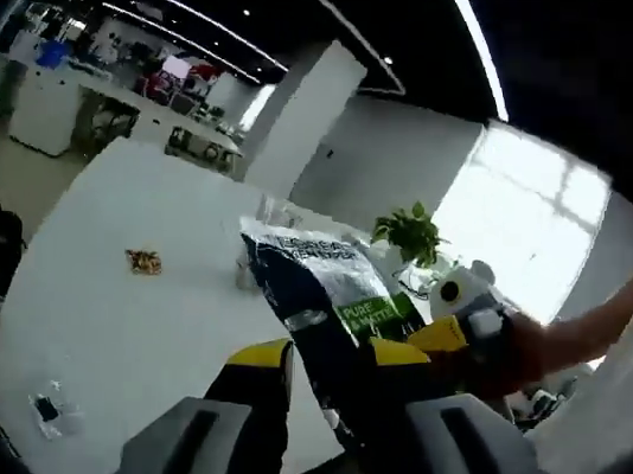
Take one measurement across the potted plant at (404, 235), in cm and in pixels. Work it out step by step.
True span ≈ 32.7 cm
Edge pixels: (391, 213), (424, 267)
Span in pixels = √((424 − 391)² + (267 − 213)²) = 63 px
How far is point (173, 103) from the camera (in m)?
2.851
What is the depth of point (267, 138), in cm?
262.2
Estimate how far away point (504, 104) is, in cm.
176.5
